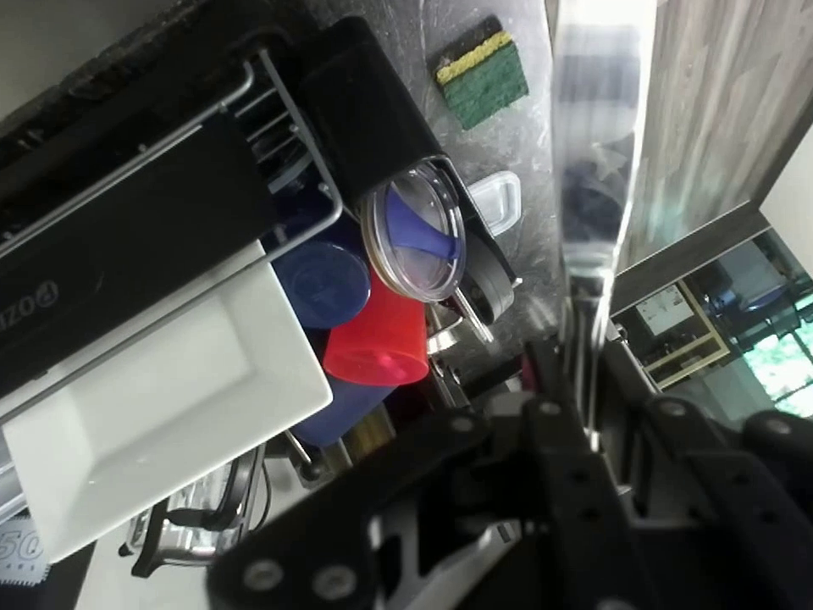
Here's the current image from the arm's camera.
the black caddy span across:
5.7 centimeters
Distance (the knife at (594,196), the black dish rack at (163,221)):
28.4 centimeters
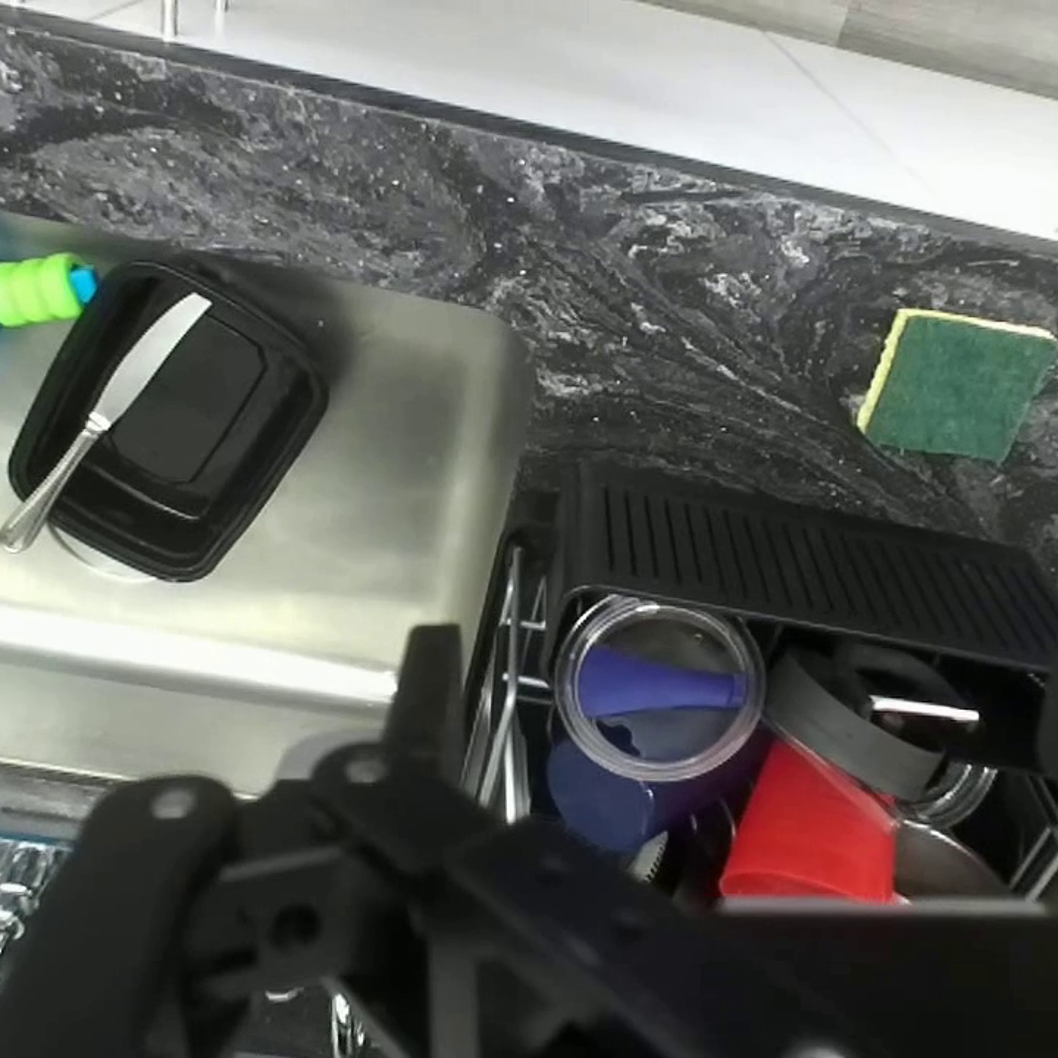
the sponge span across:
8.9 centimeters
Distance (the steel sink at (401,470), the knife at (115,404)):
19.4 centimeters
